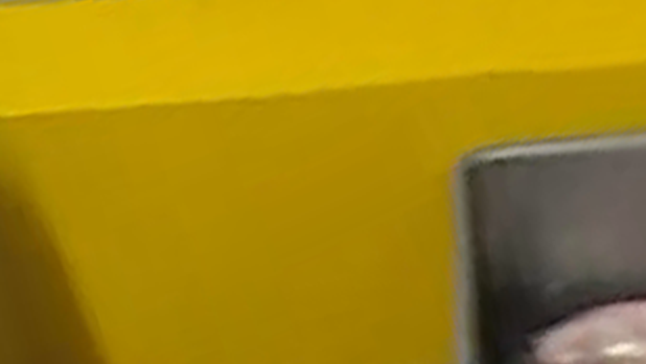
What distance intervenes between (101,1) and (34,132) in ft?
0.67

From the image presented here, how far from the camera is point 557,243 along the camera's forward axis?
1467mm

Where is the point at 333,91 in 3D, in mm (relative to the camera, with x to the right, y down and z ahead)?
(11, -95, 1651)

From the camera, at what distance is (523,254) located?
1.46 meters

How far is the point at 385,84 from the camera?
1.69 meters

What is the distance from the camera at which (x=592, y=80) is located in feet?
5.09

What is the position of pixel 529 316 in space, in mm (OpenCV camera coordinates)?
(196, 128, 1479)

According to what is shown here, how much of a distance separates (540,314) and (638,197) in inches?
5.73

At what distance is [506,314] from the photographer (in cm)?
147.2

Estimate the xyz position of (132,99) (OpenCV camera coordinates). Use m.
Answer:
(-0.196, -0.085, 1.642)

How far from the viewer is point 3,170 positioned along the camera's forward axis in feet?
5.21

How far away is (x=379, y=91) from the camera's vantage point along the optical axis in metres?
1.70

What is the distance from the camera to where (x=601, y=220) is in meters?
1.48

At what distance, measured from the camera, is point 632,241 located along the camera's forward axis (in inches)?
58.32
